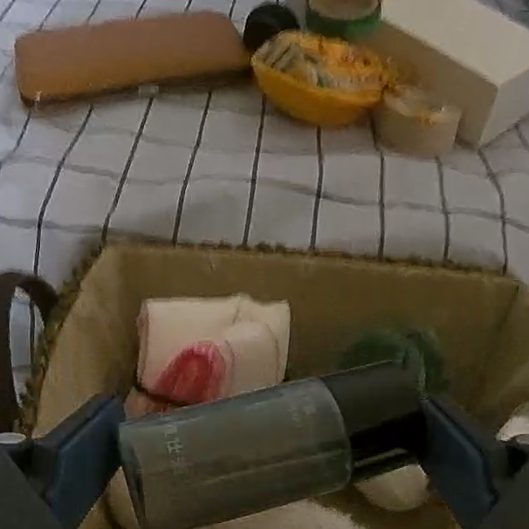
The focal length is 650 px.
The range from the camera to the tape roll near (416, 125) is 36.4 centimetres.
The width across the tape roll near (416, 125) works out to 5.0 centimetres.
